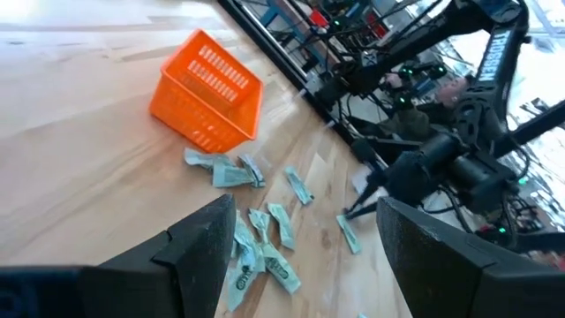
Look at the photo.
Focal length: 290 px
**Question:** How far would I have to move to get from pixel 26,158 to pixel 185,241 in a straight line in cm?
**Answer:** Between pixel 26,158 and pixel 185,241, the distance is 19.1 centimeters.

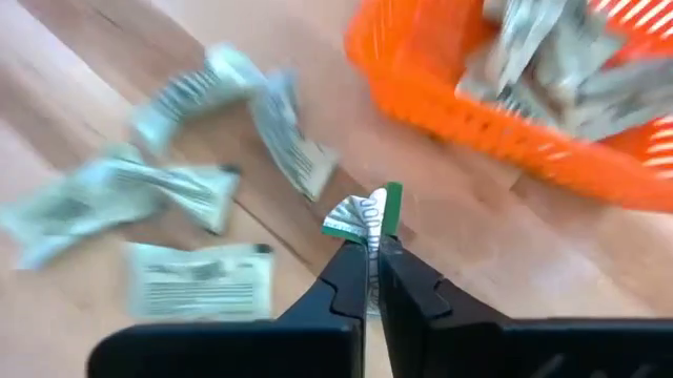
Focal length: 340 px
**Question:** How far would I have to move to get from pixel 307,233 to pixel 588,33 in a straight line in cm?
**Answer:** Between pixel 307,233 and pixel 588,33, the distance is 15.6 centimeters.

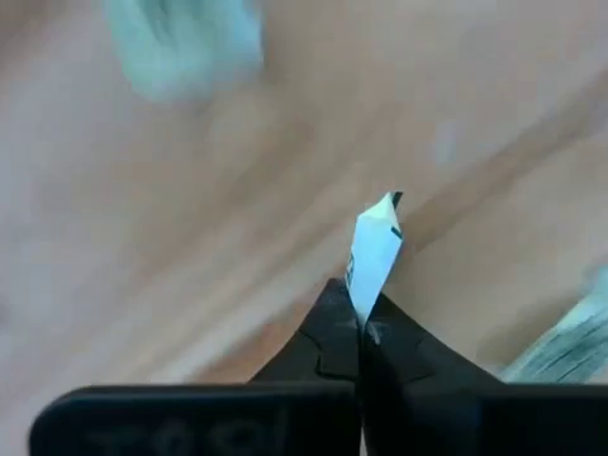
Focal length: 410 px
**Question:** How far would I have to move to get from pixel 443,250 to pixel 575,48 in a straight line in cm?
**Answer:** Between pixel 443,250 and pixel 575,48, the distance is 5.6 centimeters.

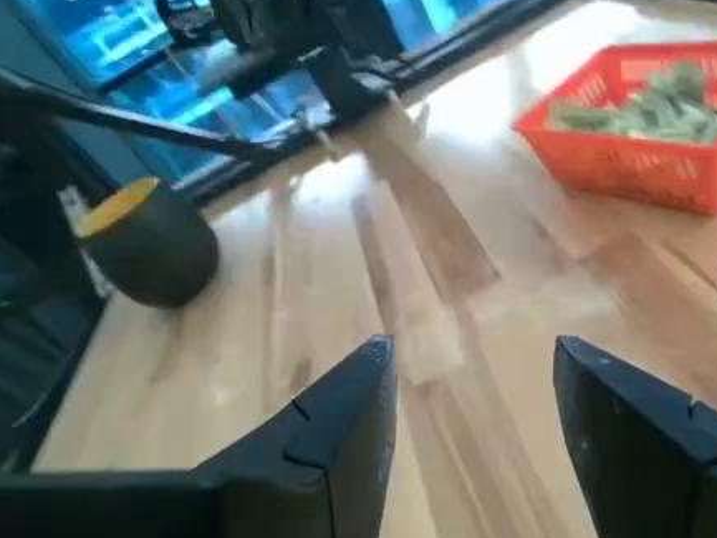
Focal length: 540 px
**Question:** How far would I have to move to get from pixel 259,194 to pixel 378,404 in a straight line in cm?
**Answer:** Between pixel 259,194 and pixel 378,404, the distance is 64.2 centimeters.

